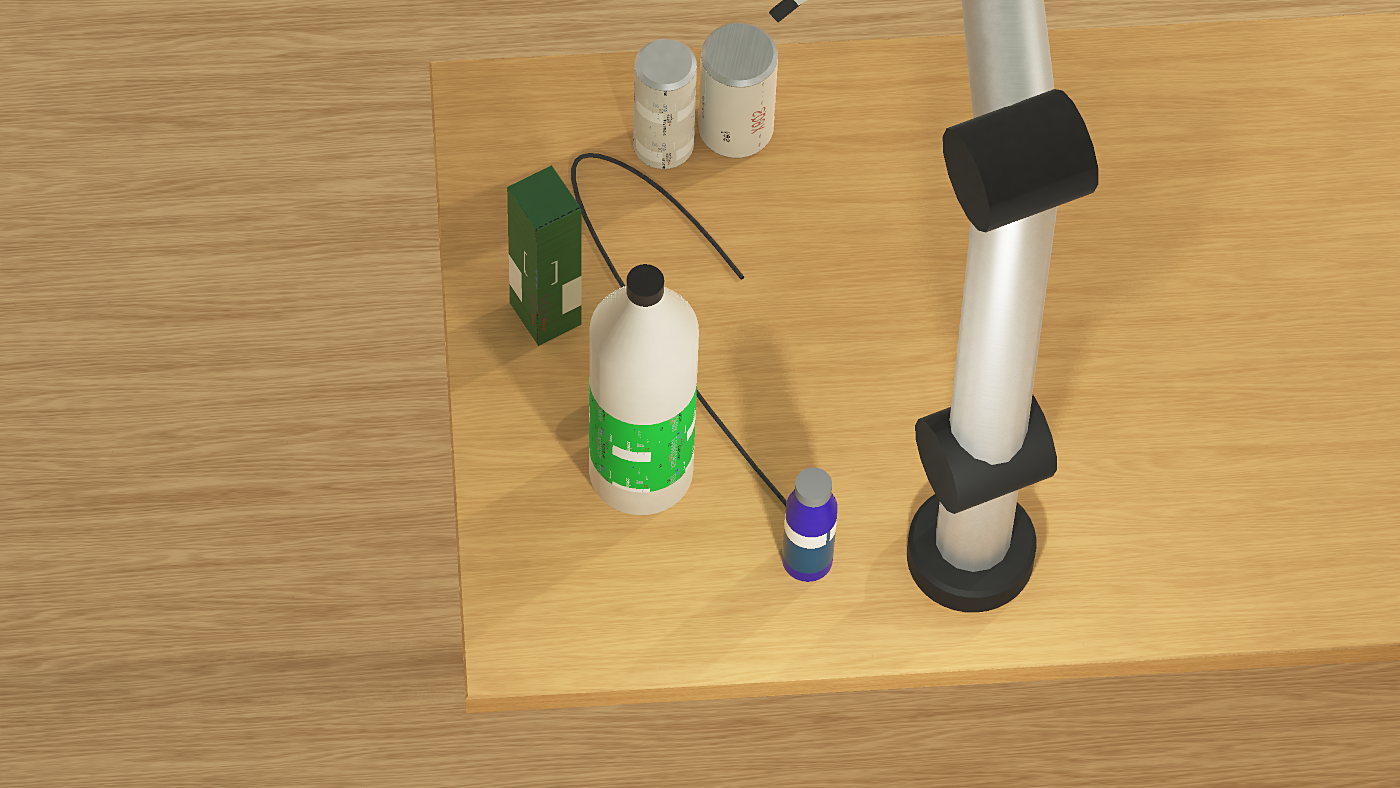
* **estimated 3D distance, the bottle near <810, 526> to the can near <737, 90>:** 0.4 m.
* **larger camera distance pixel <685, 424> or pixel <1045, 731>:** Pixel <1045, 731>.
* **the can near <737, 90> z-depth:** 4.4 m.
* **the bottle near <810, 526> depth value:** 4.2 m.
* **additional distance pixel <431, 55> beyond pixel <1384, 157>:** 0.8 m.
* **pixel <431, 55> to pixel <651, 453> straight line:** 1.1 m.
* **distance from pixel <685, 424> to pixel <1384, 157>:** 0.7 m.
